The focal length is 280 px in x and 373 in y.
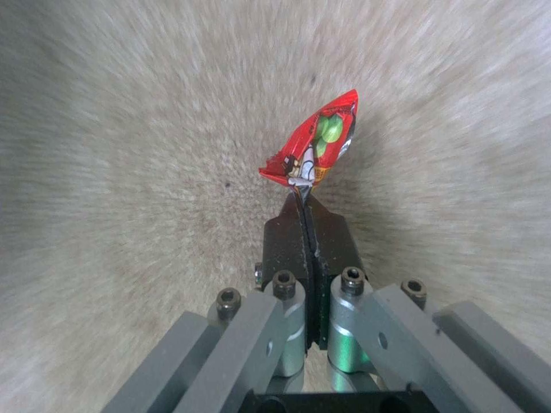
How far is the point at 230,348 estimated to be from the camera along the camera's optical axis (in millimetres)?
69

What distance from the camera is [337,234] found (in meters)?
0.12

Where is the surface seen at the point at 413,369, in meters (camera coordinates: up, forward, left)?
(-0.030, 0.068, -0.033)

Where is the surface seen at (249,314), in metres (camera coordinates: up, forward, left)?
(-0.022, 0.077, 0.007)

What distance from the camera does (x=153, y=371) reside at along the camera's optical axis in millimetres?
67

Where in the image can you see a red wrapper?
[315,152]

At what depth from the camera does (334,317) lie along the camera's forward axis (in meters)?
0.10

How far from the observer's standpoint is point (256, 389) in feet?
0.23

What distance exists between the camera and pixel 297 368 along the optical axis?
0.10 m

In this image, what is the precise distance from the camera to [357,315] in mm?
88

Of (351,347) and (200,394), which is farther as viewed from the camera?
(351,347)

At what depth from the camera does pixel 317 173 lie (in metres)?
0.13

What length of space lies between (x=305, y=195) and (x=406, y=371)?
77 millimetres

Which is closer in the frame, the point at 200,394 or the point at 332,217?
the point at 200,394

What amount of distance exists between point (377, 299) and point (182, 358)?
54 millimetres

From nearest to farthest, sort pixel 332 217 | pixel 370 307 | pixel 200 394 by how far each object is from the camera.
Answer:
pixel 200 394 → pixel 370 307 → pixel 332 217

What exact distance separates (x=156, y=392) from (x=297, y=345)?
4.6 cm
